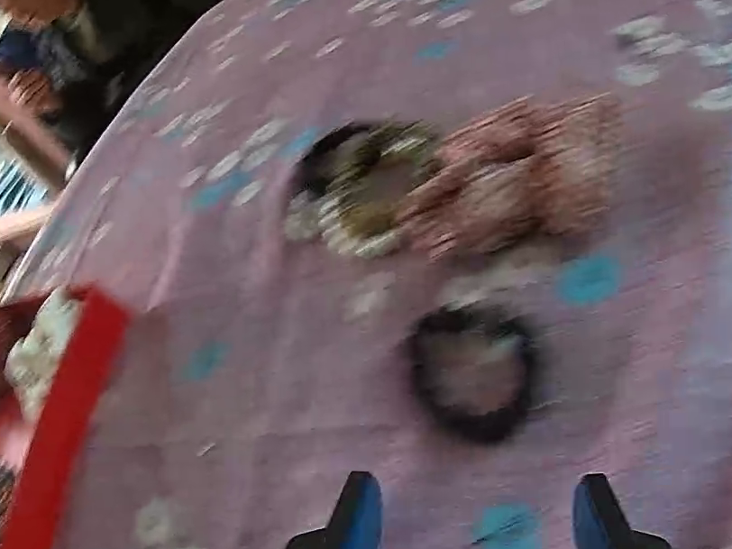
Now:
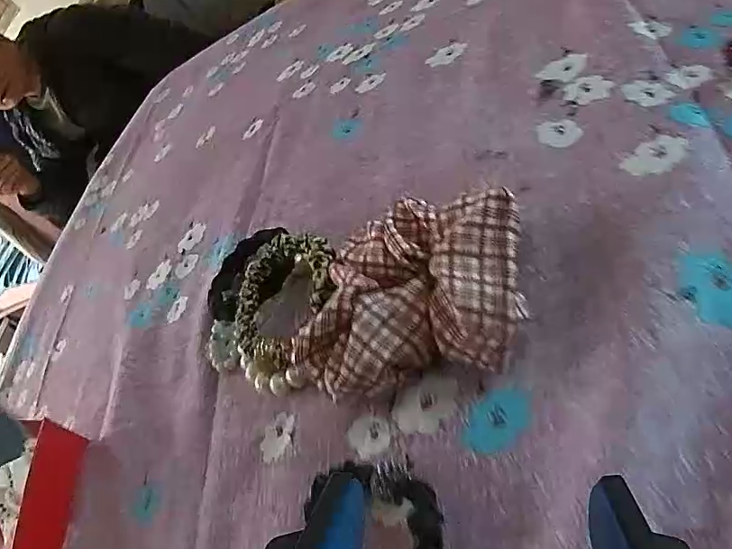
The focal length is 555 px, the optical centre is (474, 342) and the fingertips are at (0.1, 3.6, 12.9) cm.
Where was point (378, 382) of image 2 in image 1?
[483, 239]
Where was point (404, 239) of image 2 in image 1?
[517, 127]
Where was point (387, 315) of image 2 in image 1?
[498, 184]
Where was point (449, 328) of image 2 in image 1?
[551, 200]
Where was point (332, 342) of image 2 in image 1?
[441, 203]
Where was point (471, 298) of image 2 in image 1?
[576, 177]
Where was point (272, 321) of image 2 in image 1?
[374, 190]
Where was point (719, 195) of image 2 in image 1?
out of view
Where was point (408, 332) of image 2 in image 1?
[519, 199]
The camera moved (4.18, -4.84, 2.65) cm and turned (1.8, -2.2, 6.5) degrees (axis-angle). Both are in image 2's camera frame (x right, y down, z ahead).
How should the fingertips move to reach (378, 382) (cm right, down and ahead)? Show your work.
Same point in image 1: (483, 239)
Lens distortion: small
Corrected for the turn = (483, 239) rotated by (-1.8, 2.2, -6.5) degrees = (494, 255)
Disparity in y = 255 − 382 = -127 px
Pixels from centre = 255 − 342 = -87 px
Depth = (focal length × move down − pixels from centre × move ahead) / disparity = (555 × (-4.84) − (-87) × 2.65) / (-127) = (-2686.2 − (-230.55)) / (-127) = -2455.65 / (-127) = 19.3 cm
Right of the camera = (x − centre x) × depth / focal length = (378 − 474) × 19.3 / 555 = -3.3 cm
Down from the camera = (y − centre y) × depth / focal length = (382 − 342) × 19.3 / 555 = 1.4 cm
From the fingertips = (right, down, depth) − fingertips = (-3.3, 1.4, 19.3) − (0.1, 3.6, 12.9) = (-3.4, -2.2, 6.4) cm
If I closed now, would that point be between the fingertips? no
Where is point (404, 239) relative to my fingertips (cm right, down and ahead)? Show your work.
Same point in image 1: (517, 127)
Lens distortion: small
Corrected for the turn = (517, 127) rotated by (-1.8, 2.2, -6.5) degrees = (514, 142)
Disparity in x = 514 − 404 = 110 px
Pixels from centre = 514 − 474 = 40 px
Depth = (focal length × move right − pixels from centre × move ahead) / disparity = (555 × 4.18 − 40 × 2.65) / 110 = (2319.9 − 106) / 110 = 2213.9 / 110 = 20.1 cm
Right of the camera = (x − centre x) × depth / focal length = (404 − 474) × 20.1 / 555 = -2.5 cm
Down from the camera = (y − centre y) × depth / focal length = (239 − 342) × 20.1 / 555 = -3.7 cm
From the fingertips = (right, down, depth) − fingertips = (-2.5, -3.7, 20.1) − (0.1, 3.6, 12.9) = (-2.6, -7.3, 7.2) cm
If I closed now, would that point be between the fingertips? no
